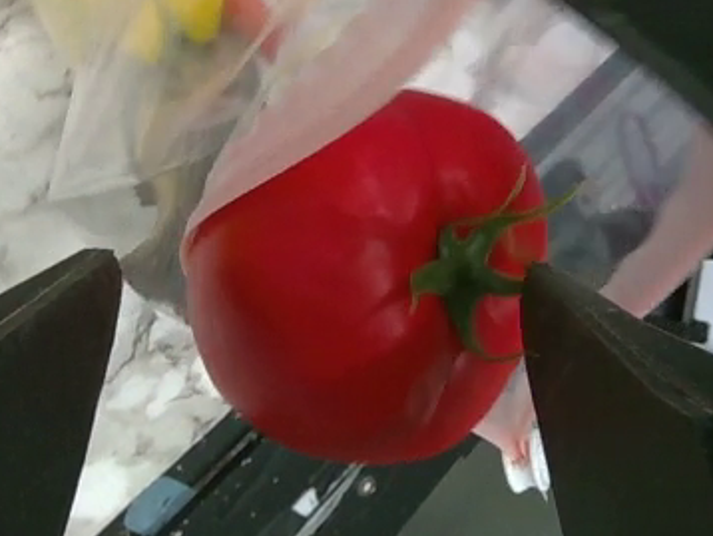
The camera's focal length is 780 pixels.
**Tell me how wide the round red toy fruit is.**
Around 8.0 cm

